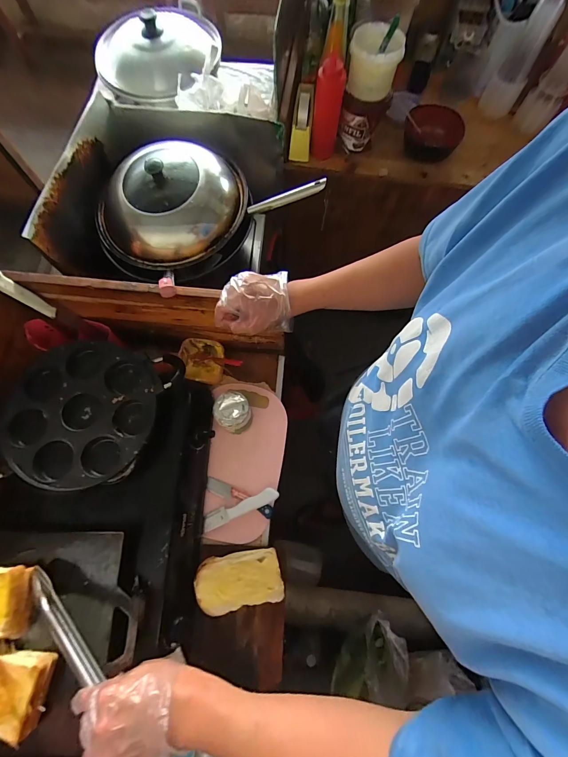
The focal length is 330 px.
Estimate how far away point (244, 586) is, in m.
0.62
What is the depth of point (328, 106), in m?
0.78
